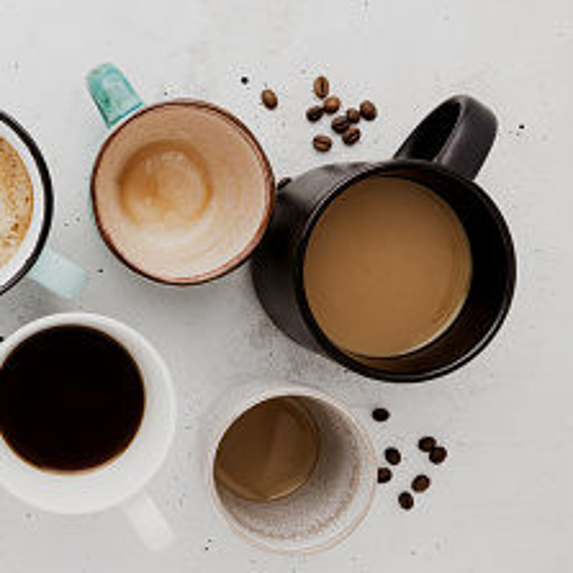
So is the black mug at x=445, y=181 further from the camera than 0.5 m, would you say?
yes
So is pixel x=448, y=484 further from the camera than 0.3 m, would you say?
yes
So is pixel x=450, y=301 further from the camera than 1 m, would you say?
no
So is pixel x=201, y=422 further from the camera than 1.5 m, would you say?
no
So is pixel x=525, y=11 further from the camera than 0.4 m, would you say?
yes
